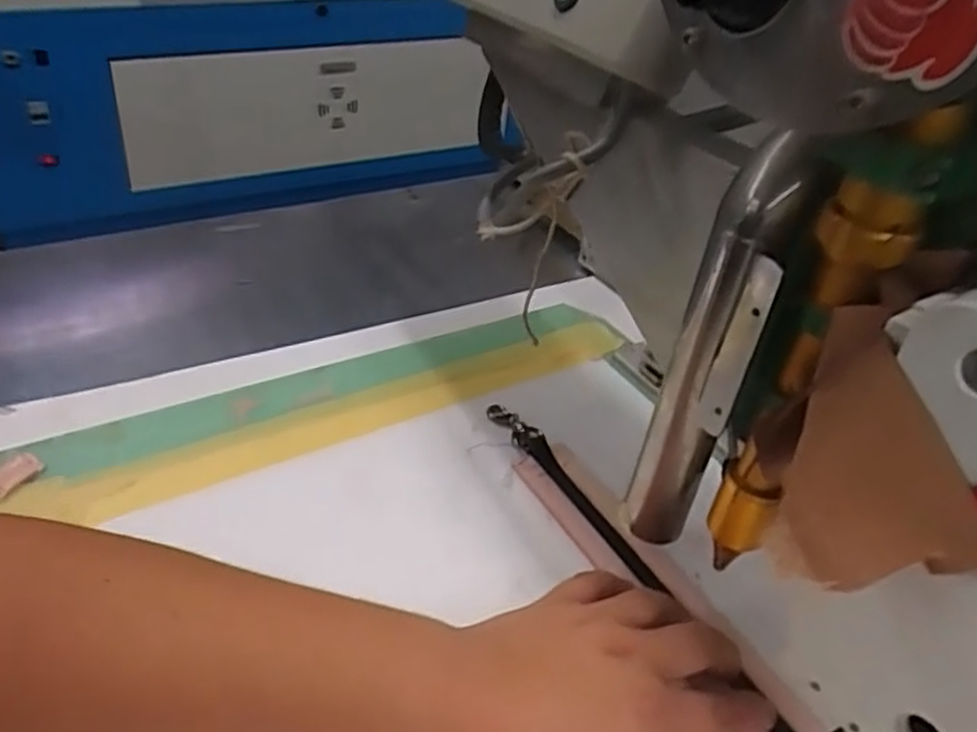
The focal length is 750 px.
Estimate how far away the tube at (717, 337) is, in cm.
33.1
